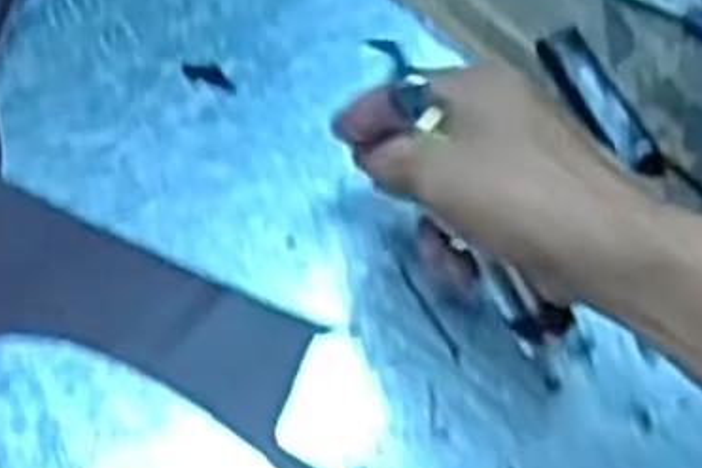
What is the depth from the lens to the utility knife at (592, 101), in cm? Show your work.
Edge pixels: (548, 35), (652, 176)
Physical span across the view ≈ 8.5 cm
Span in pixels = sqrt((652 - 548)^2 + (176 - 35)^2) = 175 px
Focal length ≈ 1420 px
Depth = focal length * physical span / span in pixels = 1420 * 8.5 / 175 = 69.0 cm
